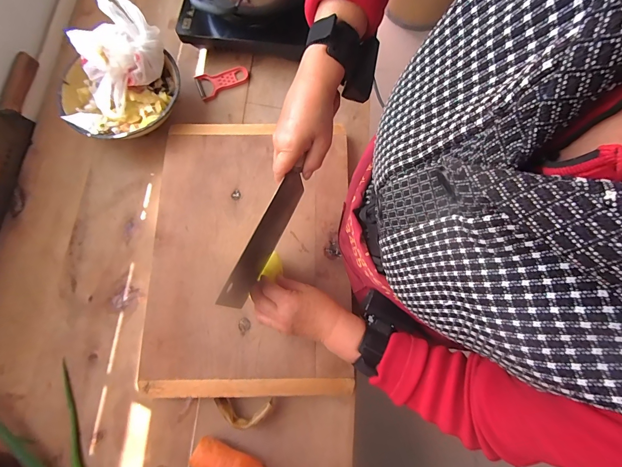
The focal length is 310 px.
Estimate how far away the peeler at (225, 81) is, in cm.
60.6
